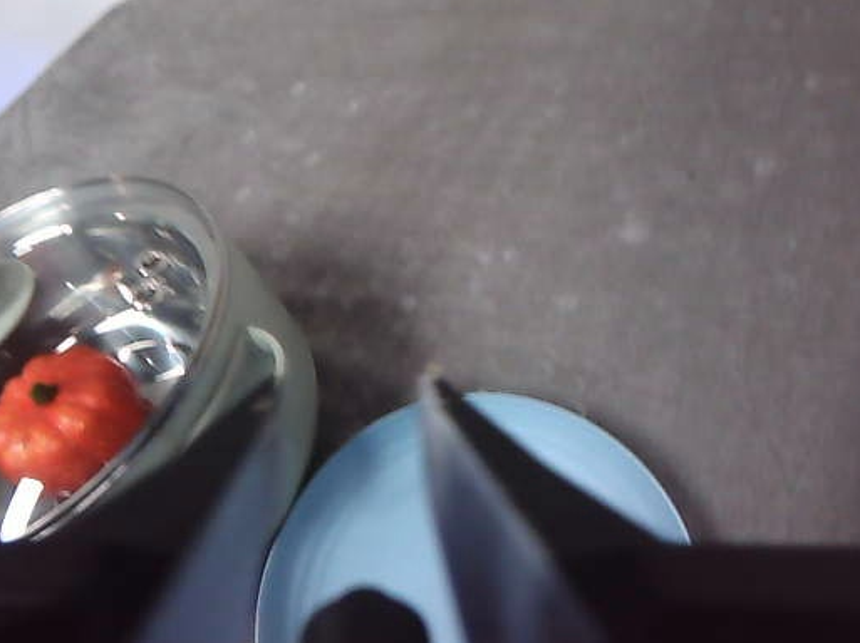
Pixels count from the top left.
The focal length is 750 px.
> What's the planar correction from the current tool axis to the pumpkin?
(A) right by 14.7 cm, down by 14.9 cm (B) left by 14.7 cm, up by 14.9 cm (C) left by 14.7 cm, down by 14.9 cm (D) right by 14.7 cm, up by 14.9 cm
C
> Moving forward 30 cm along where it's aimed, does the hand stay short of the pumpkin?
(A) No (B) Yes
A
